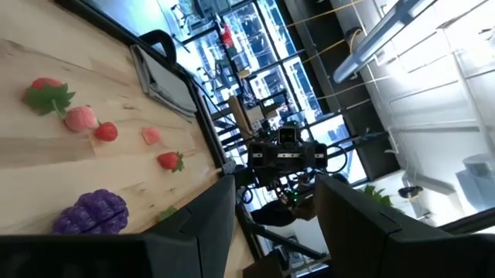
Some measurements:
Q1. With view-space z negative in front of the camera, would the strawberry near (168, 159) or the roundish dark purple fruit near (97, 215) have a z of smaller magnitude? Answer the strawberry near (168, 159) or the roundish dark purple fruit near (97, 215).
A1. the roundish dark purple fruit

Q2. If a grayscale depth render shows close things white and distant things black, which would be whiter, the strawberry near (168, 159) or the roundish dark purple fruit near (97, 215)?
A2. the roundish dark purple fruit

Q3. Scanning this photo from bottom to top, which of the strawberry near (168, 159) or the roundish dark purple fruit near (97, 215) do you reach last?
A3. the strawberry

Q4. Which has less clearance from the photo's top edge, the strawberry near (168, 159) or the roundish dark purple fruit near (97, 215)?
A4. the strawberry

